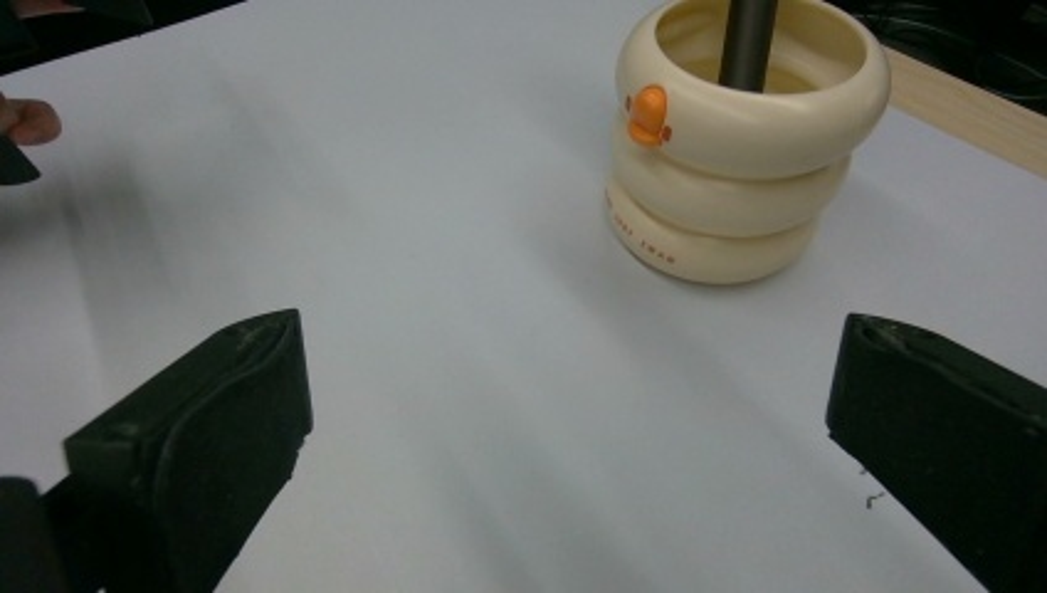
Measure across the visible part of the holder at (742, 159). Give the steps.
Physical size ≈ 9.3 cm
Opposite edges: (613, 129), (854, 150)
Size in pixels = √((854 − 613)² + (150 − 129)²) = 242 px
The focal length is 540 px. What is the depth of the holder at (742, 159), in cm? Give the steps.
Distance = focal length × physical size / size in pixels = 540 × 9.3 / 242 = 20.8 cm
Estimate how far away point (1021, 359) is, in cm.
22.6
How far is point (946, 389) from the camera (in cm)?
6.9
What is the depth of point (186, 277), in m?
0.277
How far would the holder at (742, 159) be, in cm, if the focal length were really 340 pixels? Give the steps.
Distance = focal length × physical size / size in pixels = 340 × 9.3 / 242 = 13.1 cm
